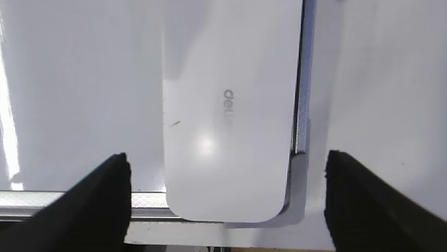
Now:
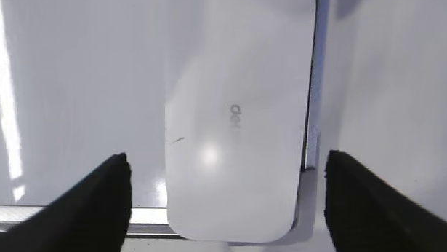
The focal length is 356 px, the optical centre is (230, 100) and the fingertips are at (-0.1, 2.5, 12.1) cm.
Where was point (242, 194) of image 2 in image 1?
[236, 176]
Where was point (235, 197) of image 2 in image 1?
[230, 180]
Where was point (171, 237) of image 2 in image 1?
[171, 220]
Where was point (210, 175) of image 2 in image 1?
[206, 160]
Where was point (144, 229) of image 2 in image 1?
[144, 213]
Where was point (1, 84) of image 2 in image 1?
out of view
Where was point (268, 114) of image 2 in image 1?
[259, 99]
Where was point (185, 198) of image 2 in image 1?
[183, 182]
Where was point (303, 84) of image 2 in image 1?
[291, 71]
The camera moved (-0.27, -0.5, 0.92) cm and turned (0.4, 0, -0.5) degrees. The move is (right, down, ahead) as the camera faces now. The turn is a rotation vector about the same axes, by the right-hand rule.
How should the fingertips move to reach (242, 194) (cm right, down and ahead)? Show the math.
In image 1: (236, 176)
Lens distortion: small
Without the rotation = (236, 176) rotated by (-0.4, 0, 0.5) degrees = (235, 179)
Parallax in y = 179 − 194 = -15 px
Pixels from centre = 179 − 100 = 79 px
Depth = (focal length × move down − pixels from centre × move ahead) / parallax = (356 × (-0.5) − 79 × 0.92) / (-15) = (-178 − 72.68) / (-15) = -250.68 / (-15) = 16.7 cm
Right of the camera = (x − centre x) × depth / focal length = (242 − 230) × 16.7 / 356 = 0.6 cm
Down from the camera = (y − centre y) × depth / focal length = (194 − 100) × 16.7 / 356 = 4.4 cm
From the fingertips = (right, down, depth) − fingertips = (0.6, 4.4, 16.7) − (-0.1, 2.5, 12.1) = (0.7, 1.9, 4.6) cm
Between the fingers? no
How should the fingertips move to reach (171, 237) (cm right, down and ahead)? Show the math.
In image 1: (171, 220)
Lens distortion: small
Without the rotation = (171, 220) rotated by (-0.4, 0, 0.5) degrees = (170, 222)
Parallax in y = 222 − 237 = -15 px
Pixels from centre = 222 − 100 = 122 px
Depth = (focal length × move down − pixels from centre × move ahead) / parallax = (356 × (-0.5) − 122 × 0.92) / (-15) = (-178 − 112.24) / (-15) = -290.24 / (-15) = 19.3 cm
Right of the camera = (x − centre x) × depth / focal length = (171 − 230) × 19.3 / 356 = -3.2 cm
Down from the camera = (y − centre y) × depth / focal length = (237 − 100) × 19.3 / 356 = 7.4 cm
From the fingertips = (right, down, depth) − fingertips = (-3.2, 7.4, 19.3) − (-0.1, 2.5, 12.1) = (-3.1, 4.9, 7.2) cm
Between the fingers? no
